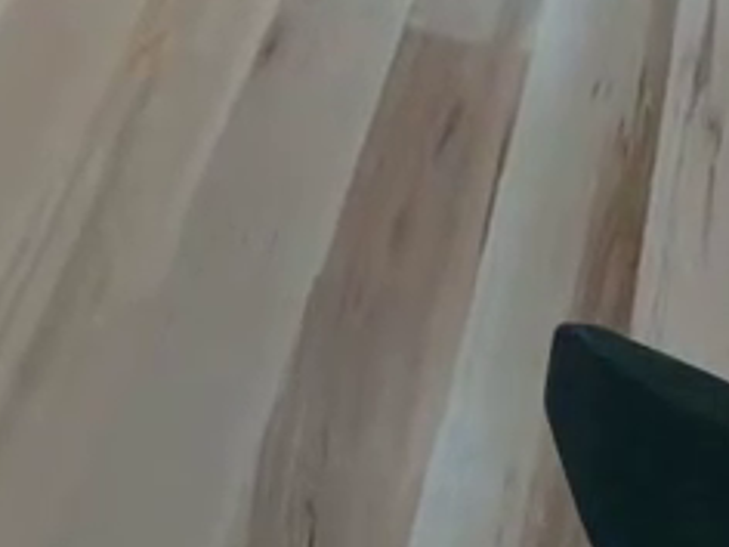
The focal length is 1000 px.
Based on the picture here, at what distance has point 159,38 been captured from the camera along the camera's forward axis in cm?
34.0

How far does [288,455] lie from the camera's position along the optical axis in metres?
0.28

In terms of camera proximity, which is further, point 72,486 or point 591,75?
point 591,75

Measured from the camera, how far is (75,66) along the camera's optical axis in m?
0.33

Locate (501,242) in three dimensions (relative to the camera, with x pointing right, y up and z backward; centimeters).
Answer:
(4.0, 1.0, -31.7)

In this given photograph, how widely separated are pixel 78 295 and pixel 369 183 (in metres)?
0.10

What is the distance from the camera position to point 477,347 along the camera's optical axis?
0.30m

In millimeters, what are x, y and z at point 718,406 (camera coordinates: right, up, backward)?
(29, -11, -92)

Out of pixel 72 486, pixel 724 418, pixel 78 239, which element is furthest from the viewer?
pixel 78 239

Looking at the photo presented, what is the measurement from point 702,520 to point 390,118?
0.840 ft

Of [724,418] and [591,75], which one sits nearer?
[724,418]

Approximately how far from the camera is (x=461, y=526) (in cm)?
27.3

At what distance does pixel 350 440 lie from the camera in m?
0.28

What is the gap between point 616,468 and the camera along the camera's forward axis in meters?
0.10

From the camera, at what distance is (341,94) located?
0.34m

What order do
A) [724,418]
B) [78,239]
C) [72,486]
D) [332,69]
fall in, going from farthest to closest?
[332,69] > [78,239] > [72,486] > [724,418]

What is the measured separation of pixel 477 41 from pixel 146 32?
116 millimetres

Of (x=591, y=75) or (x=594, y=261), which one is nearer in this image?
(x=594, y=261)

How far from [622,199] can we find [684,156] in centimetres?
2.9

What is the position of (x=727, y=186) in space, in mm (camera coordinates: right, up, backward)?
(111, 28, -337)

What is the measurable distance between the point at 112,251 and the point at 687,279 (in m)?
0.17

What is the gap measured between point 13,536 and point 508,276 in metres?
0.16

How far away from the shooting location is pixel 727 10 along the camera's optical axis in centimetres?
37.6
